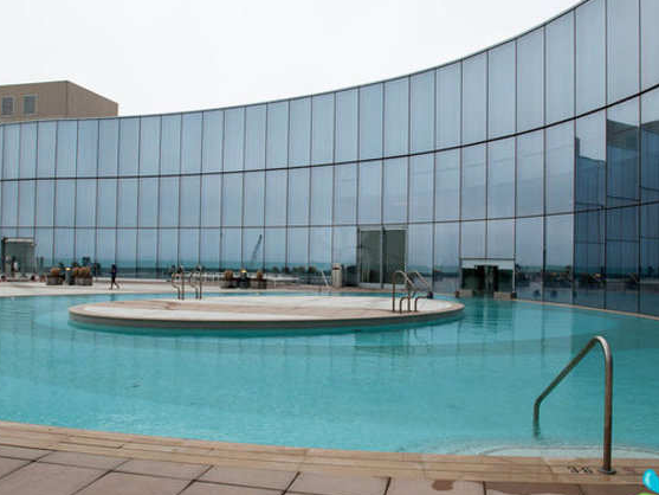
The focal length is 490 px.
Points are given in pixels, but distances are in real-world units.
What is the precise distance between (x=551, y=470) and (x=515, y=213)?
2032 centimetres

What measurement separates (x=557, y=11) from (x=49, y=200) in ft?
116

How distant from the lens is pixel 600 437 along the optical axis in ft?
14.4

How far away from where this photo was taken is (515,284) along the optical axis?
72.9 feet

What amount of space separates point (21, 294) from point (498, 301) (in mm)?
19833

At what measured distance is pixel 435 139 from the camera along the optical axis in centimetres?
2556

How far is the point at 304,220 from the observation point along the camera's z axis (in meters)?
31.1

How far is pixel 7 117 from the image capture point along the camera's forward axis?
1882 inches

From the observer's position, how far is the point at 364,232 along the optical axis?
29064 mm

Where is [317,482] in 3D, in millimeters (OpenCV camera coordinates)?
(-71, 1439, 2998)

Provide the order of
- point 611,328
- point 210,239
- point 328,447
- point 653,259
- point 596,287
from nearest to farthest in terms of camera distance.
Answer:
point 328,447 < point 611,328 < point 653,259 < point 596,287 < point 210,239

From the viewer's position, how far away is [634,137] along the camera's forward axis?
1590cm

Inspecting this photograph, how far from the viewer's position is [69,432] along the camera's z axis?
3.87m

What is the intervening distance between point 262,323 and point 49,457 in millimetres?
7466

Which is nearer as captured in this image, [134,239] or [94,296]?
[94,296]

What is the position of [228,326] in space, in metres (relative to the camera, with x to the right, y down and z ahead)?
(-2.19, 1.72, 10.74)

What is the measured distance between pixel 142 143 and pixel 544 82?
27094 mm

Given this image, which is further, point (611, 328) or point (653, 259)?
point (653, 259)

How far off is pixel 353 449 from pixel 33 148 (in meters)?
41.9

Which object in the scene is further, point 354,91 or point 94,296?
point 354,91

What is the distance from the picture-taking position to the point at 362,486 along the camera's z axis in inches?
116

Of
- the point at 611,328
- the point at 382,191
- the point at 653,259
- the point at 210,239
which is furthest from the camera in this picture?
the point at 210,239

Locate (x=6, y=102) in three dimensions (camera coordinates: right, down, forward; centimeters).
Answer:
(-3087, -1386, 4775)
